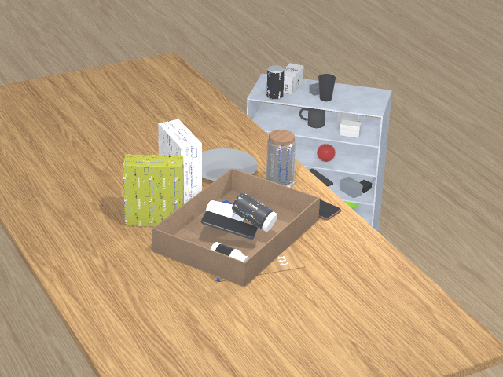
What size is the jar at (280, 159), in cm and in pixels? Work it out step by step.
Physical size ≈ 16.1 cm
Opposite edges: (279, 183), (282, 129)
Size in the image = √((282 - 279)² + (183 - 129)²) = 54 px
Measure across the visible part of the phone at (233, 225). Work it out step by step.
Physical size ≈ 15.2 cm
Opposite edges: (203, 216), (255, 233)
Size in the image = √((255 - 203)² + (233 - 216)²) = 55 px
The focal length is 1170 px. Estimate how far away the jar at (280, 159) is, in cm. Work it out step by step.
Distance from the camera = focal length × physical size / size in the image = 1170 × 16.1 / 54 = 348.8 cm
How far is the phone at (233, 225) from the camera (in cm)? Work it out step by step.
Distance from the camera = focal length × physical size / size in the image = 1170 × 15.2 / 55 = 323.3 cm
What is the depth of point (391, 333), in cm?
293.1
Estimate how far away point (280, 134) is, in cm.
350.3
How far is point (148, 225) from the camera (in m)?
3.325
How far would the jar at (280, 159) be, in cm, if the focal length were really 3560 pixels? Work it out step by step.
Distance from the camera = focal length × physical size / size in the image = 3560 × 16.1 / 54 = 1061.4 cm
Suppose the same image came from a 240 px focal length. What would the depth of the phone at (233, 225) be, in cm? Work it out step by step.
Distance from the camera = focal length × physical size / size in the image = 240 × 15.2 / 55 = 66.3 cm
